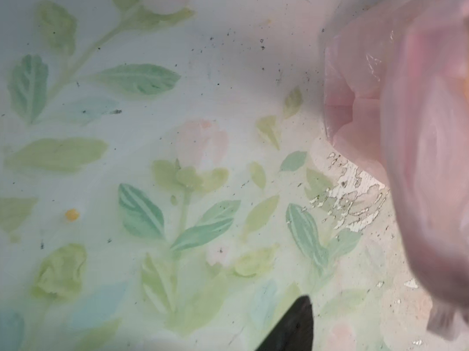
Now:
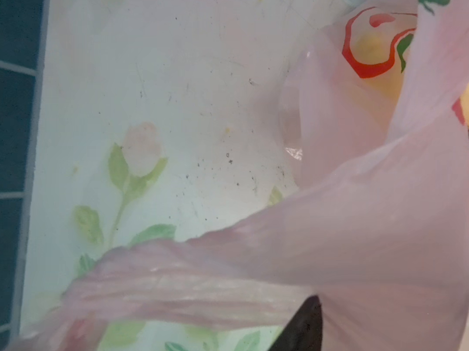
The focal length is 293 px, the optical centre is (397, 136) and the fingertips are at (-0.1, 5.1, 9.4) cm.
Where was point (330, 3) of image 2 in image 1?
out of view
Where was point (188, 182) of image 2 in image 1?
[211, 43]
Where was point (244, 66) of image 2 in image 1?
out of view
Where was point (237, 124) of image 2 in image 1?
[279, 21]
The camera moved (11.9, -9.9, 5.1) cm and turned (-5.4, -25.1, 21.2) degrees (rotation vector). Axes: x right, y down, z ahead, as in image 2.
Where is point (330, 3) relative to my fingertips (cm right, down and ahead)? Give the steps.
Match in image 1: out of view, so can't triangulate
Depth by eye ≈ 26.1 cm
Right of the camera ≈ -6.0 cm
Down from the camera ≈ -11.2 cm
From the fingertips = (right, down, depth) - fingertips = (-6.0, -11.2, 26.1) - (-0.1, 5.1, 9.4) = (-5.9, -16.3, 16.7) cm
Between the fingers? no
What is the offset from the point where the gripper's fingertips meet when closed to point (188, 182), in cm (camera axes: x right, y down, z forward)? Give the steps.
Match in image 1: (211, 43)
Lens distortion: small
Without the rotation = (211, 43) rotated by (5.4, 25.1, -21.2) degrees = (334, 73)
Parallax in x = 334 - 188 = 146 px
Pixels from centre = 334 - 397 = -63 px
Depth = (focal length * move right - pixels from centre * move ahead) / parallax = (293 * 11.9 - (-63) * 5.1) / 146 = (3486.7 - (-321.3)) / 146 = 3808 / 146 = 26.1 cm
Right of the camera ≈ -18.6 cm
Down from the camera ≈ 3.7 cm
From the fingertips = (right, down, depth) - fingertips = (-18.6, 3.7, 26.1) - (-0.1, 5.1, 9.4) = (-18.5, -1.4, 16.7) cm
Between the fingers? no
